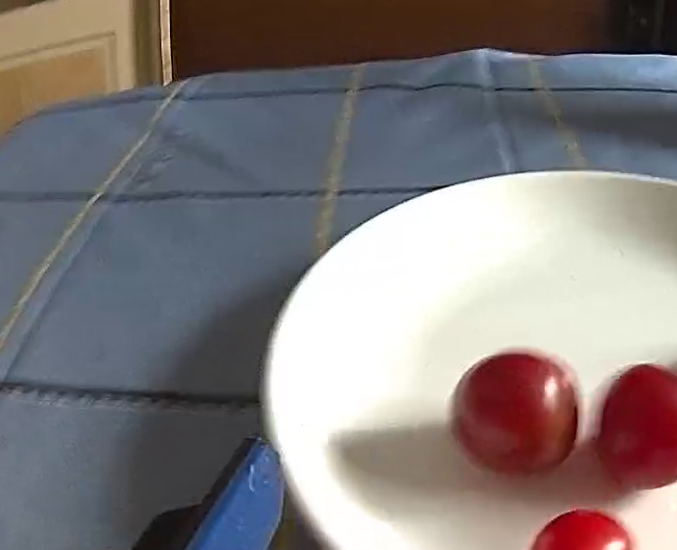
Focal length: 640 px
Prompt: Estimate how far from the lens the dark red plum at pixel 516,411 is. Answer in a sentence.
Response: The camera is 171 mm from the dark red plum at pixel 516,411.

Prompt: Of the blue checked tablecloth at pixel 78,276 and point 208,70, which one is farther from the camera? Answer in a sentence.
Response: Point 208,70 is deeper.

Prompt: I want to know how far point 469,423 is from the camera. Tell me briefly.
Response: Depth: 178 mm.

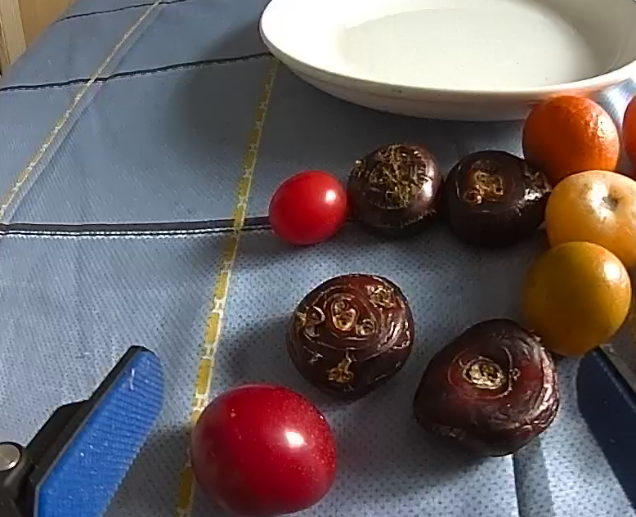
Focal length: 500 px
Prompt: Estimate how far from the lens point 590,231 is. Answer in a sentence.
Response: The camera is 155 mm from point 590,231.

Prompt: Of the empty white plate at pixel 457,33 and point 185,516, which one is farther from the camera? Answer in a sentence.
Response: The empty white plate at pixel 457,33 is deeper.

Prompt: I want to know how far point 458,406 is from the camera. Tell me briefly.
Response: Depth: 131 mm.

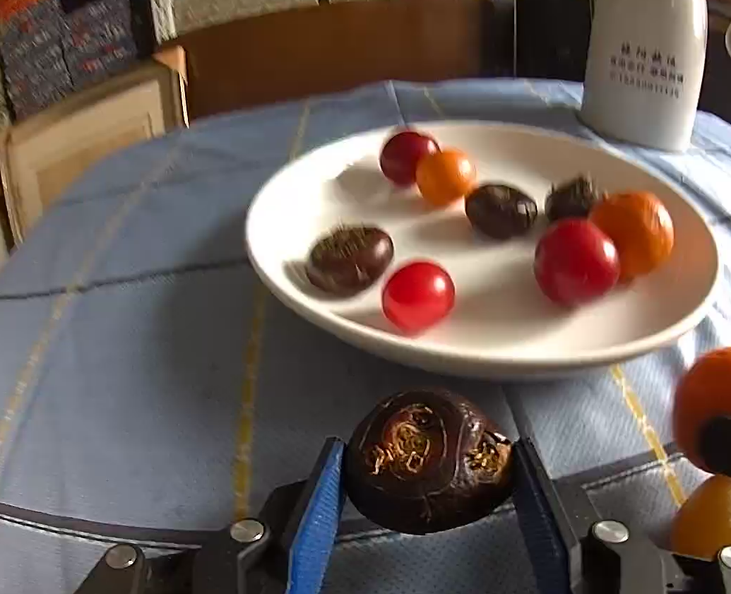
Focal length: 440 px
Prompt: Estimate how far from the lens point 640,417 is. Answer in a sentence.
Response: The camera is 144 mm from point 640,417.

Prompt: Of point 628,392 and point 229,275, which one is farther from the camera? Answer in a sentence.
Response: Point 229,275 is deeper.

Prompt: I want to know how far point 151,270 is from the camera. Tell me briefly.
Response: Depth: 264 mm.

